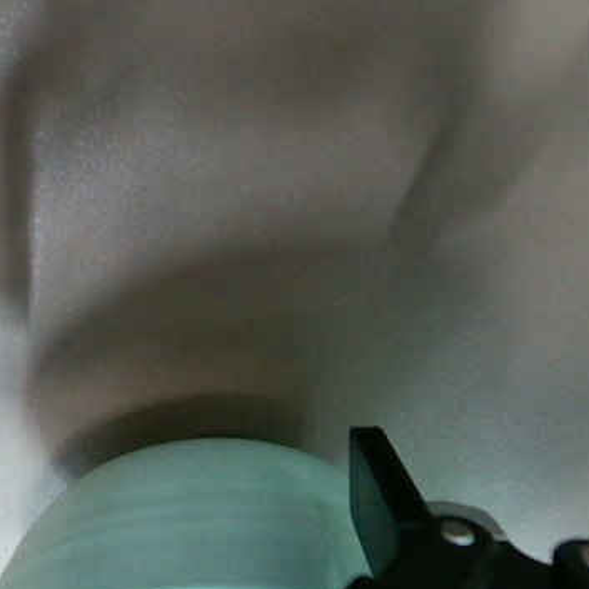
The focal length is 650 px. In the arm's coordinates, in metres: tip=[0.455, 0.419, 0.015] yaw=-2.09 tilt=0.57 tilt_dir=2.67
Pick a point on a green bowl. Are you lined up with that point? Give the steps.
Green bowl: at (191, 533)
Spot straight below the gripper: (161, 436)
Offset right in the picture ≈ 0.007 m
Offset up in the picture ≈ 0.006 m (measured in the arm's xy plane; from this camera angle, the point appears below the landing spot)
Picture right, in the arm's axes = (cos(yaw), sin(yaw)) = (cos(-2.09), sin(-2.09)) = (-0.496, -0.868)
Picture up, in the arm's axes = (-sin(yaw), cos(yaw)) = (0.868, -0.496)
Move = offset right × picture right + offset up × picture up = 0.007 × (-0.496, -0.868) + 0.006 × (0.868, -0.496) = (0.002, -0.009) m
New position = tip + move = (0.455, 0.419) + (0.002, -0.009) = (0.457, 0.410) m
Length of the move = √(0.002² + (-0.009)²) = 0.009 m
Lined up (within 0.02 m)? 0.009 < 0.02, so yes
